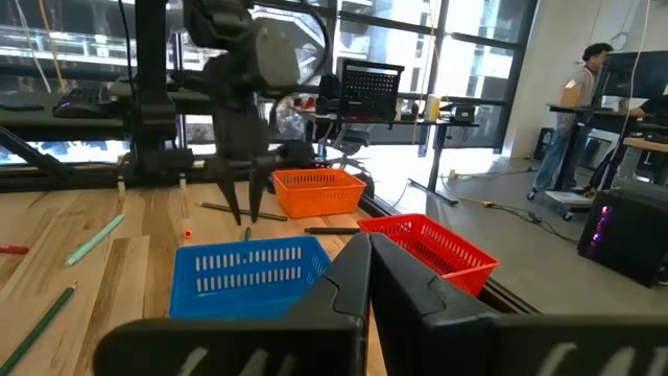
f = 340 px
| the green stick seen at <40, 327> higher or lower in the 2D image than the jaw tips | lower |
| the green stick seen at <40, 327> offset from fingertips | 27.9 centimeters to the left, then 16.5 centimeters down, then 14.0 centimeters forward |
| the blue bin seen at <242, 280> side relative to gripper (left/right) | left |
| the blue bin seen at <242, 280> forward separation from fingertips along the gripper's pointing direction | 21.9 centimeters |
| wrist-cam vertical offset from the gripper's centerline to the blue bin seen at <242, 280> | 17.0 centimeters down |
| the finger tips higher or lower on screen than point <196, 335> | higher |
